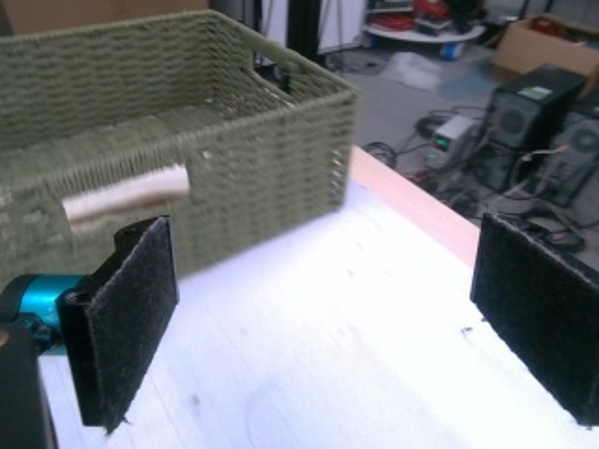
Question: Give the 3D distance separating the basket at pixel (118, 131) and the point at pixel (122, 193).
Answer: Measured point to point, the basket at pixel (118, 131) and the point at pixel (122, 193) are 258 mm apart.

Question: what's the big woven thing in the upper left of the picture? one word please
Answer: basket

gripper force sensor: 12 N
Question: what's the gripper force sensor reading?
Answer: the gripper force sensor reads 12 N.

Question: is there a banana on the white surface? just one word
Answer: no

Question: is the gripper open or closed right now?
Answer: the gripper is open.

